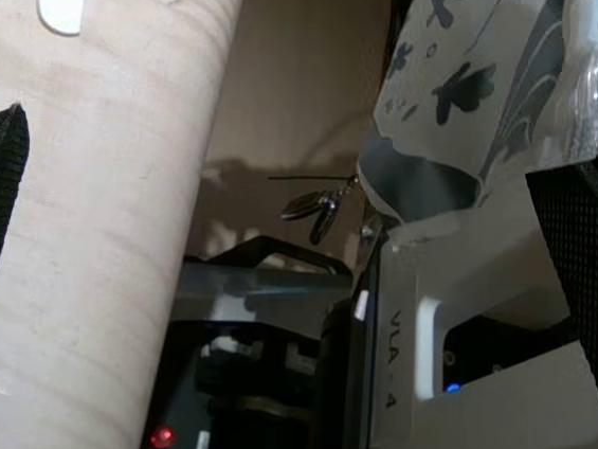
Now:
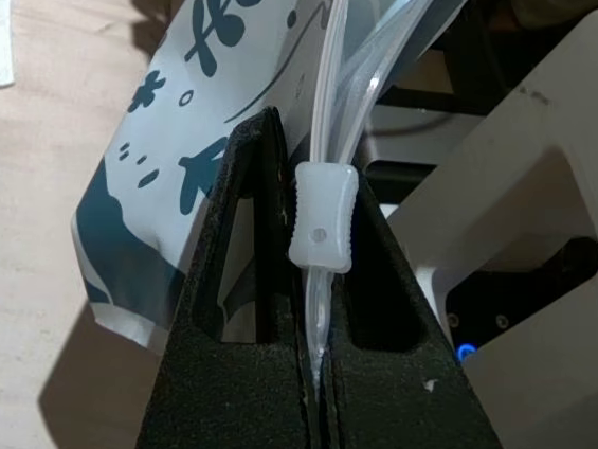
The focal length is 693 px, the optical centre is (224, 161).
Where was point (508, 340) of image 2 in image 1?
[488, 384]
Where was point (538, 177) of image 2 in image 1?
hidden
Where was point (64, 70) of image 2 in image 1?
[127, 32]
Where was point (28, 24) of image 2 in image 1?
out of view
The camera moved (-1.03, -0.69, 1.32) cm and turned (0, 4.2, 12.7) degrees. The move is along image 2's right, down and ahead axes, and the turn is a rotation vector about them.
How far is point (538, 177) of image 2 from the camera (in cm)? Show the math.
Same point in image 1: hidden, so can't triangulate
Depth ≈ 32.2 cm
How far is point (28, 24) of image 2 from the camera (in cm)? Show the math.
Same point in image 1: out of view, so can't triangulate
Depth ≈ 34.8 cm
